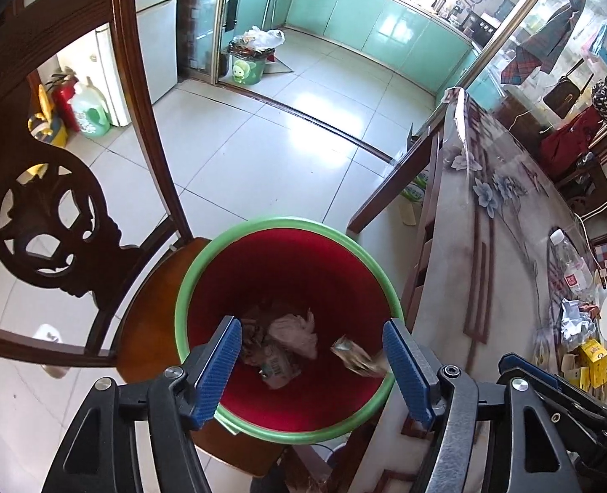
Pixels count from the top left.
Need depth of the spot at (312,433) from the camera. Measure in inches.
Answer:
roughly 8.0 in
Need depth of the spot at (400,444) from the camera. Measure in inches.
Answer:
roughly 6.2 in
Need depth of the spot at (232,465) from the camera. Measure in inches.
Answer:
roughly 13.2 in
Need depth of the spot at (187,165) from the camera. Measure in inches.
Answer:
roughly 41.1 in
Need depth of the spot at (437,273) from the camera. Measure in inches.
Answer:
roughly 9.8 in
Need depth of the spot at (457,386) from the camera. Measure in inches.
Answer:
roughly 2.5 in
